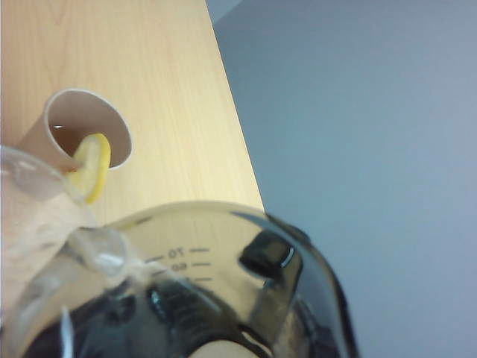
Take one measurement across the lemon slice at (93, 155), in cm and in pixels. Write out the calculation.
Real span ≈ 4.6 cm
Edge pixels: (80, 193), (102, 134)
Span in pixels = √((102 − 80)² + (193 − 134)²) = 63 px
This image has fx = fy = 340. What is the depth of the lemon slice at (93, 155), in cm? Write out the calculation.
Distance = focal length × real span ÷ span in pixels = 340 × 4.6 ÷ 63 = 24.8 cm
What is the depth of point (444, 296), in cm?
139.8
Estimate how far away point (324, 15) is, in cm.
188.8
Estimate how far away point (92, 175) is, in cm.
24.2
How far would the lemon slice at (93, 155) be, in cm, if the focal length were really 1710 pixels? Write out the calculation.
Distance = focal length × real span ÷ span in pixels = 1710 × 4.6 ÷ 63 = 124.9 cm
